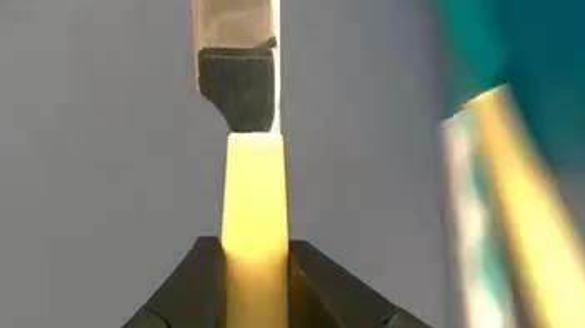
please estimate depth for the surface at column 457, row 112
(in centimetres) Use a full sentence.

Seen from the camera, the surface at column 457, row 112 lies at a depth of 18.3cm.

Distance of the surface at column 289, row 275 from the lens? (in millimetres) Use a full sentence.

The distance between the lens and the surface at column 289, row 275 is 94mm.

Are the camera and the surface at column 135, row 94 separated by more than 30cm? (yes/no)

no

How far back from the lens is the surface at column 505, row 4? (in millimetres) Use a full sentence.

The distance from the camera to the surface at column 505, row 4 is 184mm.

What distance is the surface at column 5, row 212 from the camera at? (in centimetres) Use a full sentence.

In this image, the depth of the surface at column 5, row 212 is roughly 15.8cm.

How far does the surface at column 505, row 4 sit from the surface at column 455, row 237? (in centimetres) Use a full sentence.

Between the surface at column 455, row 237 and the surface at column 505, row 4, the distance is 7.6cm.

